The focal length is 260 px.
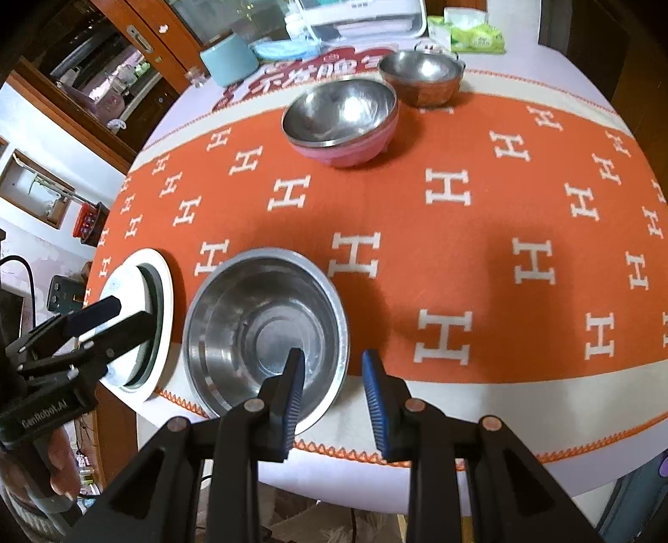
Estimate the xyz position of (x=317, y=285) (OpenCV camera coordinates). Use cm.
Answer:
(-1.2, 1.0, 18.8)

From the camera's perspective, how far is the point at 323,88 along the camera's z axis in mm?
245

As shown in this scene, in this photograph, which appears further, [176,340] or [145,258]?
[145,258]

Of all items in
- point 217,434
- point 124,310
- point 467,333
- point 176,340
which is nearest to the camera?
point 217,434

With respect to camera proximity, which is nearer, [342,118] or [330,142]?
[330,142]

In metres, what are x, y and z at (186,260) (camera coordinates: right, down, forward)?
(-0.192, -0.017, 0.300)

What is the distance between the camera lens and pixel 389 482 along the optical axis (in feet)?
0.526

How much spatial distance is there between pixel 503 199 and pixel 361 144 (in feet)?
0.490

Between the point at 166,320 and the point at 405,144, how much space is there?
0.344 m

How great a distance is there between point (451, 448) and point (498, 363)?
0.520 feet

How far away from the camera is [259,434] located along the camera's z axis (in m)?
0.066

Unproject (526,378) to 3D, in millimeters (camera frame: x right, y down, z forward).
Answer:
(161, 86, 158)

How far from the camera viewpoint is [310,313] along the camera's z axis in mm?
226

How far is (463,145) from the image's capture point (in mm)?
245

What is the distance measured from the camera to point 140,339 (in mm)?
121

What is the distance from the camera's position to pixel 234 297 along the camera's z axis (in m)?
0.229

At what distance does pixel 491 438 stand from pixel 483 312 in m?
0.155

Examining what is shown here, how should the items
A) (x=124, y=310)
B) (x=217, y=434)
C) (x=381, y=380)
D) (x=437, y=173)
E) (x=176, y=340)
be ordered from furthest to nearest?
(x=124, y=310)
(x=176, y=340)
(x=437, y=173)
(x=381, y=380)
(x=217, y=434)

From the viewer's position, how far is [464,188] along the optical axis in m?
0.229

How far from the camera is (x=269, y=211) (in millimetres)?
284

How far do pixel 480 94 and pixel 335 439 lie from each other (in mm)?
463

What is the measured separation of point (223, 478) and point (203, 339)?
0.194 meters
